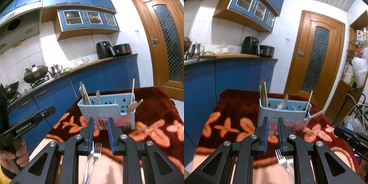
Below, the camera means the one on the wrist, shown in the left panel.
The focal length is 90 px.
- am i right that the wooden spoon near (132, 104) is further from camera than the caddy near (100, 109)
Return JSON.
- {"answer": false}
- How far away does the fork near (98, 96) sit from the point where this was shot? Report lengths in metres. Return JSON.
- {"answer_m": 0.290}
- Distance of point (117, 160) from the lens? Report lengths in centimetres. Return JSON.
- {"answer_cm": 16.7}
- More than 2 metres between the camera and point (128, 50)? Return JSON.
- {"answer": false}
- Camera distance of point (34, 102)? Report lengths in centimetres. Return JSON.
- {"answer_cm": 63.2}
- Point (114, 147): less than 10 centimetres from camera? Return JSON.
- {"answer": true}
